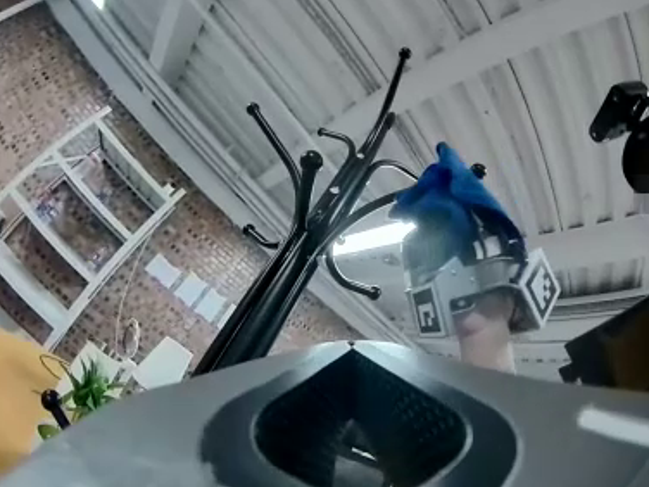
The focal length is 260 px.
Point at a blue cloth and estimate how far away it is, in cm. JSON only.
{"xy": [447, 202], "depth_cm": 26.6}
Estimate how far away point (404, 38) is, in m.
1.469
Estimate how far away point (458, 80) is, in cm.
128.6
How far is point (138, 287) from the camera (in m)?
2.070
